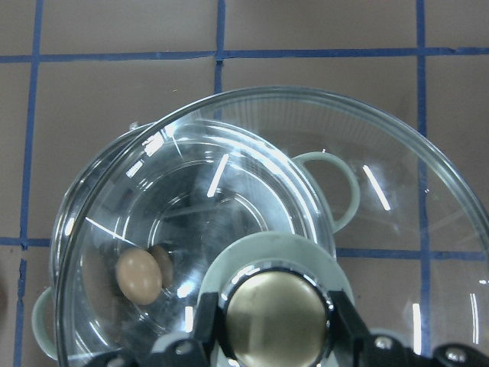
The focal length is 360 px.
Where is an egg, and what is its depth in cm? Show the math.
Position in the image: (138, 274)
Opposite edges: (137, 247), (140, 304)
Apparent size = √((140 - 137)² + (304 - 247)²) = 57 px
True size ≈ 4.6 cm
Distance from the camera = focal length · true size / apparent size = 360 · 4.6 / 57 = 29.1 cm
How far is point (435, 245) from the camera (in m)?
0.400
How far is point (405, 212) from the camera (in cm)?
40.5
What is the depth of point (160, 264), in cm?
30.0
